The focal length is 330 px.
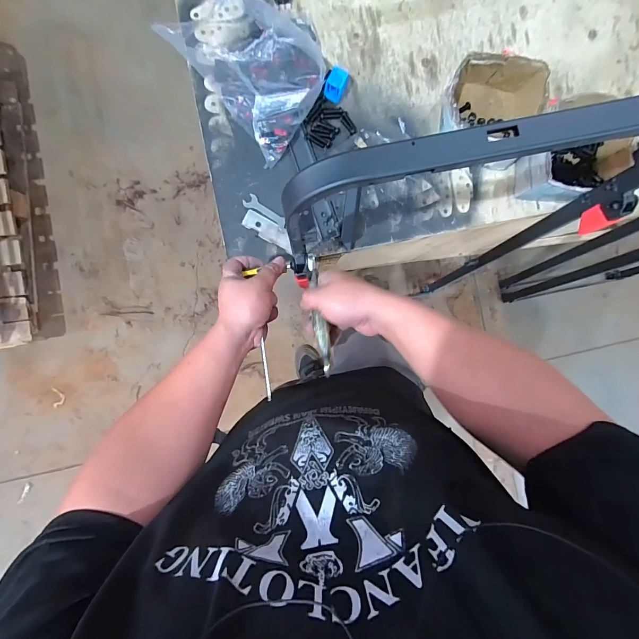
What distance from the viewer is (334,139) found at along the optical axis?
0.60 meters

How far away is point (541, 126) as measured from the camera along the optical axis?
0.953 feet

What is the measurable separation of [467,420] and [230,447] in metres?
0.26

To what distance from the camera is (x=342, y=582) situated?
0.22 m

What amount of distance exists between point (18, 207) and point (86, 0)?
36.66 inches

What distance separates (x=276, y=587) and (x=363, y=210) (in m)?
0.56

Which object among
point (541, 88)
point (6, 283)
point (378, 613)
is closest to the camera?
point (378, 613)

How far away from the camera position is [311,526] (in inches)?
9.99

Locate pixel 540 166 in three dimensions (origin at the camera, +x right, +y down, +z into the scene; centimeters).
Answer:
(36.9, -25.6, 55.3)

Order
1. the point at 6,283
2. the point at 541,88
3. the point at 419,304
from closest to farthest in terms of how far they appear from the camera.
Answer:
1. the point at 419,304
2. the point at 541,88
3. the point at 6,283

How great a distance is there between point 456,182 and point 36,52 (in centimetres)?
184.1

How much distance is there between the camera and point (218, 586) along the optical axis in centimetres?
19.7

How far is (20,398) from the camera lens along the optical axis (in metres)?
1.34

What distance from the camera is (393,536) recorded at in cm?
22.9

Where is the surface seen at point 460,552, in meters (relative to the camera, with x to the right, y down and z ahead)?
(0.083, 0.136, 0.193)

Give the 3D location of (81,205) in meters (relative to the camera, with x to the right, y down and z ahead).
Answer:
(-0.974, -0.467, 1.353)

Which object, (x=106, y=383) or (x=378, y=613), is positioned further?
(x=106, y=383)

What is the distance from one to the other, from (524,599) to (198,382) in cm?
31.6

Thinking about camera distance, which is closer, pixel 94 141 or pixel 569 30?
pixel 569 30

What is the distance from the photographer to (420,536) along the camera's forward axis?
21.7 centimetres

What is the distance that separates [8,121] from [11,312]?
0.80 metres

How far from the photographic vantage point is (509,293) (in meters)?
1.36

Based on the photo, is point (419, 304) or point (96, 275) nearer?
point (419, 304)
